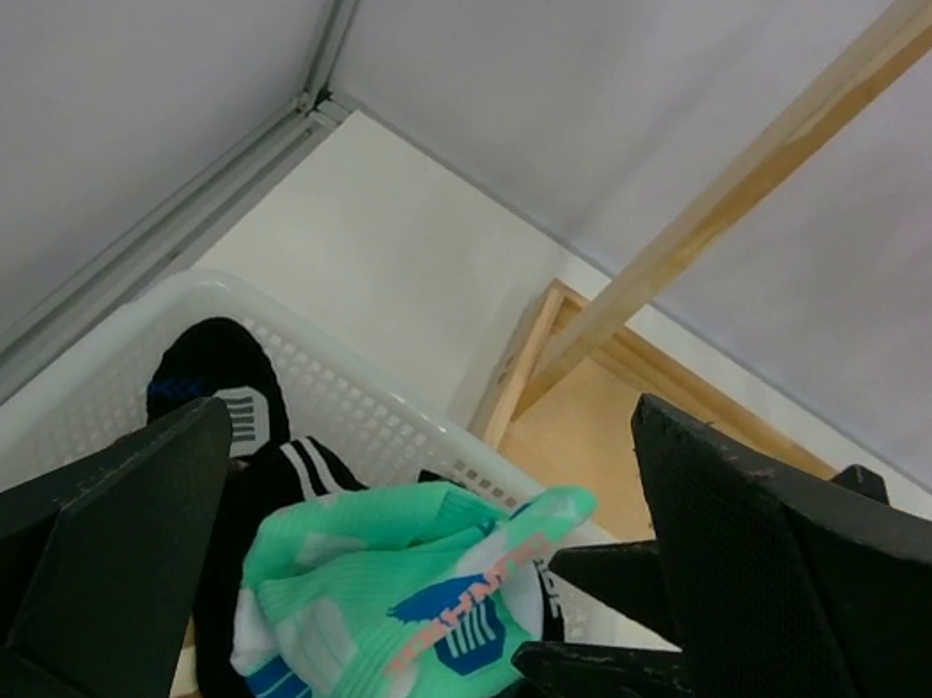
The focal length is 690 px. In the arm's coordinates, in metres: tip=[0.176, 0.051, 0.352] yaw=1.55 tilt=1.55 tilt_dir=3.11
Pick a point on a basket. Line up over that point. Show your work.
Basket: at (82, 403)
Where the gripper would land: (206, 670)
Offset right in the picture ~ -0.094 m
Offset up in the picture ~ 0.123 m
Picture right, in the arm's axes = (cos(yaw), sin(yaw)) = (cos(1.55), sin(1.55)) = (0.021, 1.000)
Picture up, in the arm's axes = (-sin(yaw), cos(yaw)) = (-1.000, 0.021)
Move = offset right * picture right + offset up * picture up = -0.094 * (0.021, 1.000) + 0.123 * (-1.000, 0.021) = (-0.125, -0.091) m
Target = tip + move = (0.176, 0.051) + (-0.125, -0.091) = (0.051, -0.040) m
Length of the move = sqrt((-0.125)**2 + (-0.091)**2) = 0.155 m
Lined up before moving (within 0.02 m)? 0.155 >= 0.02, so no
